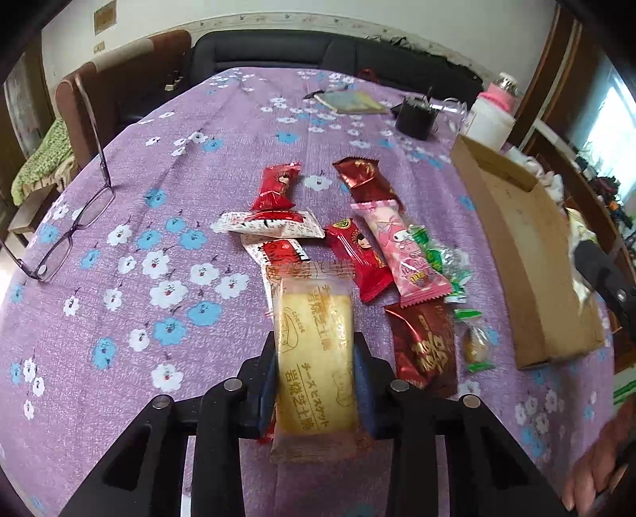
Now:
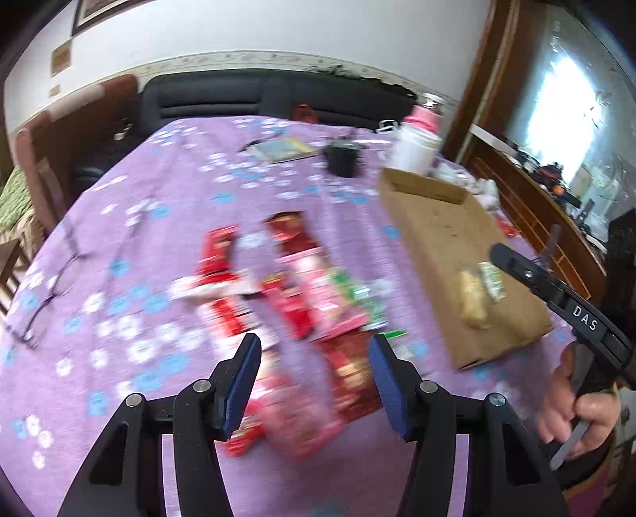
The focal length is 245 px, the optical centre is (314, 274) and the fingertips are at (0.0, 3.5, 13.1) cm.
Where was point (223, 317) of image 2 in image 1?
[276, 261]
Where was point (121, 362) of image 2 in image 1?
[140, 305]
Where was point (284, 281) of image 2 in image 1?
[355, 230]
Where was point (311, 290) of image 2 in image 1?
[387, 245]
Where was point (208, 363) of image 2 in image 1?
[250, 317]
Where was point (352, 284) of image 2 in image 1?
[433, 247]
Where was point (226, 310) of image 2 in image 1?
[281, 253]
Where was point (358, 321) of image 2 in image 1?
[440, 291]
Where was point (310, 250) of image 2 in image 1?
[387, 201]
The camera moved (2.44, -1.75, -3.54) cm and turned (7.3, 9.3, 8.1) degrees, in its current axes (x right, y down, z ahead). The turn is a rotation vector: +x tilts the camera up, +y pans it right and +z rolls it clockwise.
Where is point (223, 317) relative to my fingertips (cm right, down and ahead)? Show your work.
Same point in image 1: (276, 261)
Lens distortion: too large to triangulate
Depth ≈ 17.8 cm
Right of the camera ≈ -7.0 cm
Down from the camera ≈ 3.3 cm
Offset = (right, down, depth) - fingertips = (-7.0, 3.3, 17.8) - (0.0, 3.5, 13.1) = (-7.0, -0.2, 4.7) cm
If I closed now, would that point be between the fingertips? no
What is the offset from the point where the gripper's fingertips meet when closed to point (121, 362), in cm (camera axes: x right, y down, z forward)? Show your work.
Same point in image 1: (140, 305)
Lens distortion: too large to triangulate
Depth ≈ 14.5 cm
Right of the camera ≈ -15.9 cm
Down from the camera ≈ 7.3 cm
Offset = (right, down, depth) - fingertips = (-15.9, 7.3, 14.5) - (0.0, 3.5, 13.1) = (-15.9, 3.8, 1.4) cm
If I closed now, would that point be between the fingertips? no
